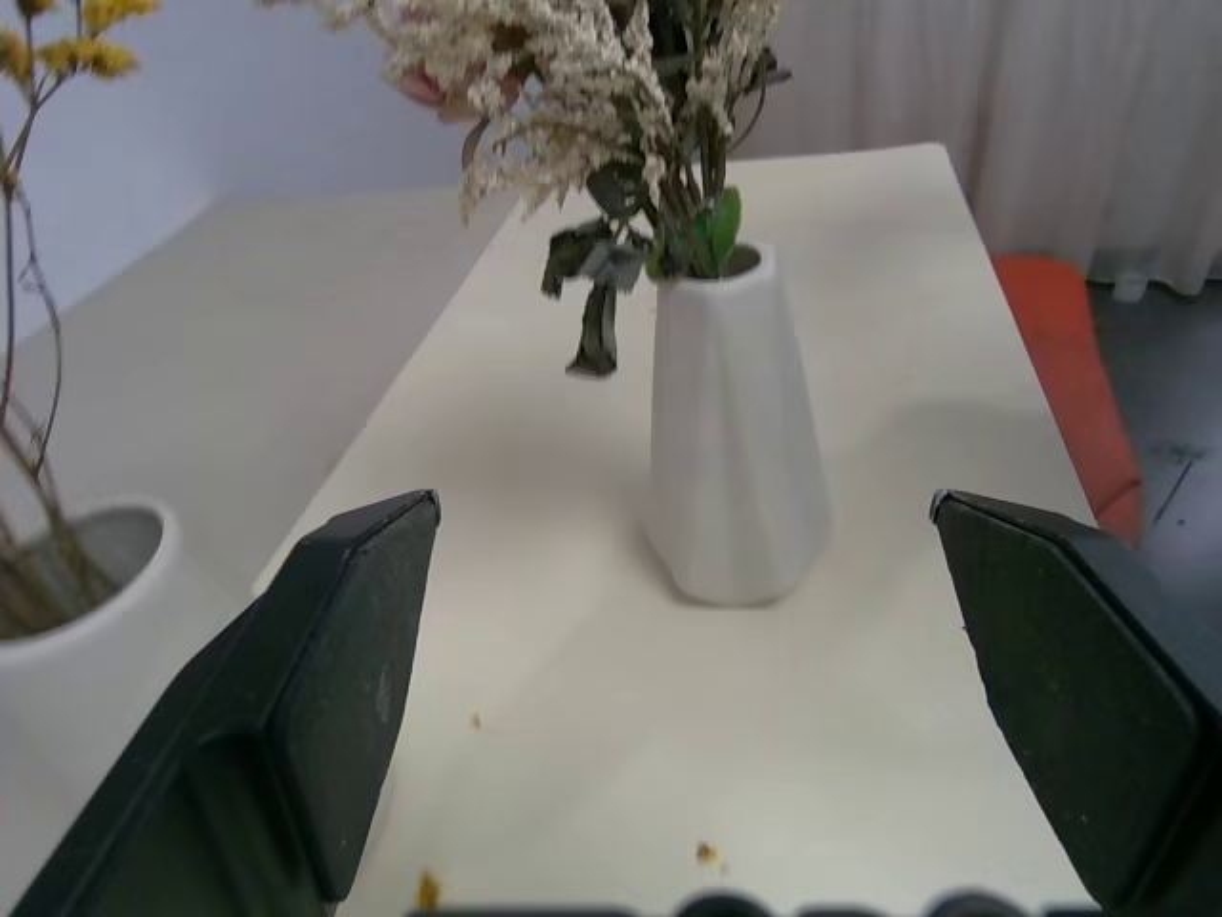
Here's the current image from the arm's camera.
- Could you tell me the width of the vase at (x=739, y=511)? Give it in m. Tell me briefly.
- Looks like 0.06 meters.
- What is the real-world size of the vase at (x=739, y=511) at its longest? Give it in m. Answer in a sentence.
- That's around 0.14 meters.
